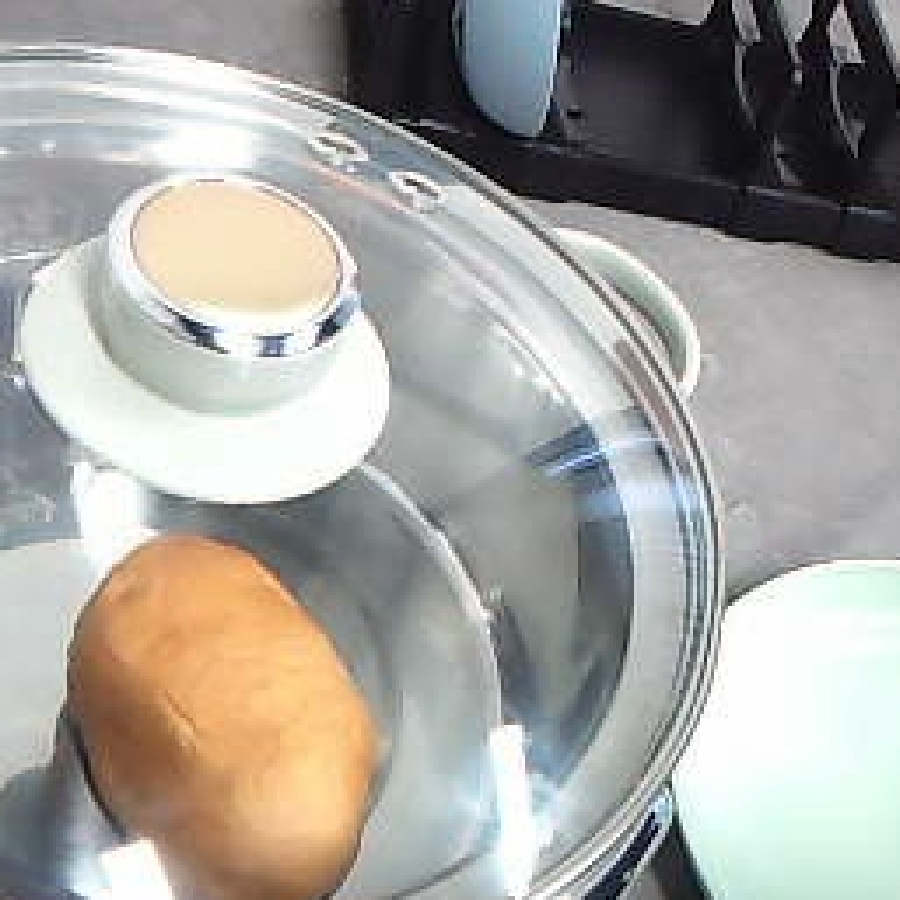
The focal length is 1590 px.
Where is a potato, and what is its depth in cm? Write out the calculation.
Position in the image: (218, 716)
Opposite edges: (104, 583), (342, 877)
Apparent span = √((342 − 104)² + (877 − 583)²) = 378 px
Actual span ≈ 8.3 cm
Depth = focal length × actual span ÷ apparent span = 1590 × 8.3 ÷ 378 = 34.9 cm
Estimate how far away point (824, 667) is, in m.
0.547
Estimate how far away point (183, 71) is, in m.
0.395
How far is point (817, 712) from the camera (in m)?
0.535
